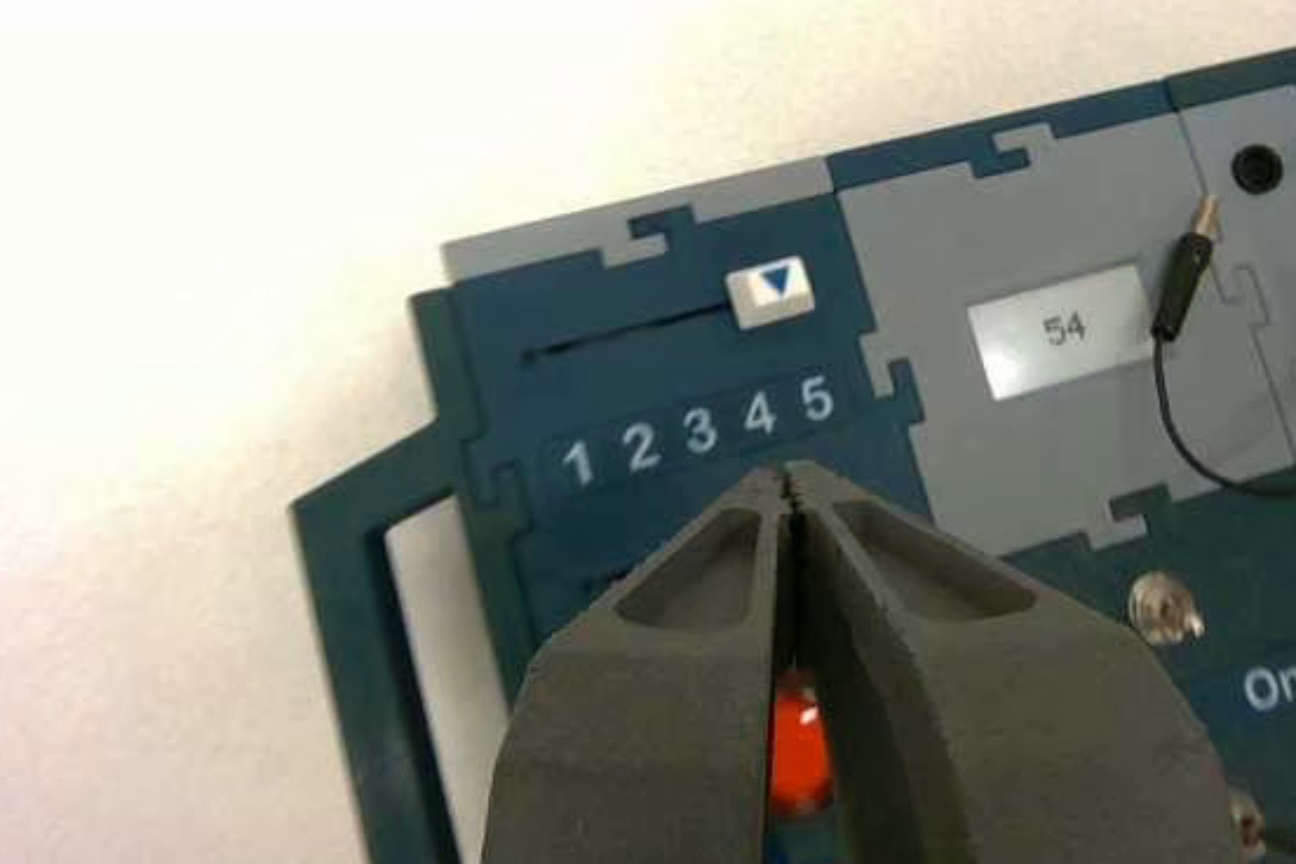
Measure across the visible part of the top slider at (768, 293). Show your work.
Actual span ≈ 1.9 cm
Opposite edges: (731, 304), (807, 282)
Span in pixels = √((807 − 731)² + (304 − 282)²) = 79 px
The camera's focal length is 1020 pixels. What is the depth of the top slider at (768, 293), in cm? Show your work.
Depth = focal length × actual span ÷ span in pixels = 1020 × 1.9 ÷ 79 = 24.5 cm
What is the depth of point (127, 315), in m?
0.32
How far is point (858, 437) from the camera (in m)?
0.25
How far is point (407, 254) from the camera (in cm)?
33.1
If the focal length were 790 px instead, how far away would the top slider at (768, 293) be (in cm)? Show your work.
Depth = focal length × actual span ÷ span in pixels = 790 × 1.9 ÷ 79 = 19.0 cm
